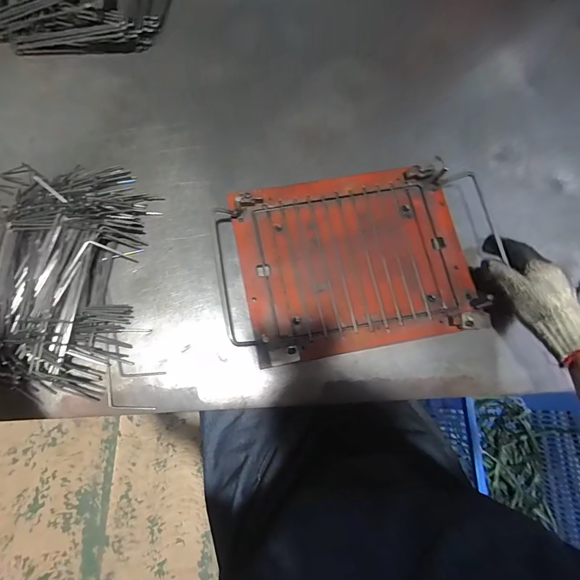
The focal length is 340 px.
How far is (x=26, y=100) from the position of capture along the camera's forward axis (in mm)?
504

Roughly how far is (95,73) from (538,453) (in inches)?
60.13

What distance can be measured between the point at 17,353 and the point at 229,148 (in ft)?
1.266

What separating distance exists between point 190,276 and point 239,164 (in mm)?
177

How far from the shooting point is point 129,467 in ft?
3.198

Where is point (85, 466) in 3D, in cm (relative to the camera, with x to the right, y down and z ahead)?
(-63.5, 54.8, 96.2)

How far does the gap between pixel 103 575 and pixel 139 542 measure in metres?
0.129

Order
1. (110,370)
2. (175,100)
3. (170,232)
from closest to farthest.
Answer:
(110,370)
(170,232)
(175,100)

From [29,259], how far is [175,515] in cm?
90.6

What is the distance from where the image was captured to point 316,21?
669 mm

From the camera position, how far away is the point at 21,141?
1.579ft

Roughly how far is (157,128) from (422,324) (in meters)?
0.474

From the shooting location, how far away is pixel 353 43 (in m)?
0.631

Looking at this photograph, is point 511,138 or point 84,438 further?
point 84,438

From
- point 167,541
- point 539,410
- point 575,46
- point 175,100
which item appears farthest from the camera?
point 539,410

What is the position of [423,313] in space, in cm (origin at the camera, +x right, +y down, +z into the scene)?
(17.4, 3.3, 47.6)

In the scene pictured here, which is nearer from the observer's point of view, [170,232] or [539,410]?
[170,232]

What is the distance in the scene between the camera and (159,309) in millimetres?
437

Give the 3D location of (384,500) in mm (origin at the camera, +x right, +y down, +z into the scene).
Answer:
(96, 219, 351)

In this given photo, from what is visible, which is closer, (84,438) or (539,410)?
(84,438)

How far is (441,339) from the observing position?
0.479 m

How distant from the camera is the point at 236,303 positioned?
1.500ft

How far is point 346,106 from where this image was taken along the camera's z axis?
56.9 cm
